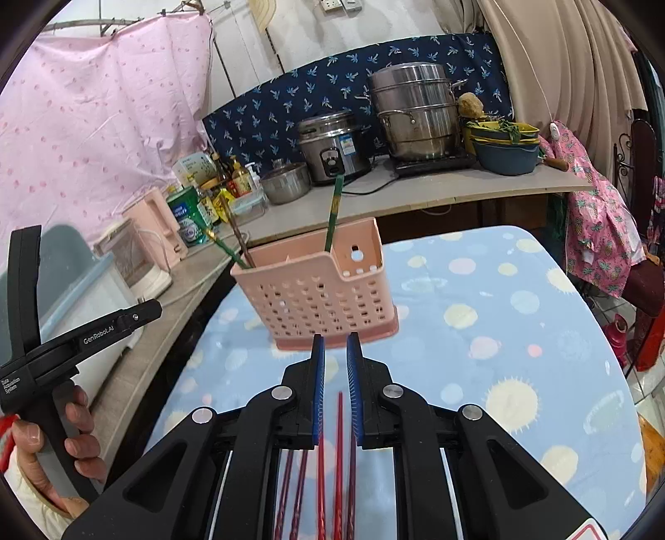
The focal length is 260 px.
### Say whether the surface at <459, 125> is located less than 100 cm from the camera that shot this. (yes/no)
Yes.

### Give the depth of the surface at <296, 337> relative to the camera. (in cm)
About 35.8 cm.

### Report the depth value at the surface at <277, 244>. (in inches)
About 13.4 in.

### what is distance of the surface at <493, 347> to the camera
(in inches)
About 10.3 in.

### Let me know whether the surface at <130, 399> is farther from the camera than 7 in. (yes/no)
Yes.

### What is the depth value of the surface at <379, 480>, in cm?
About 19.1 cm.

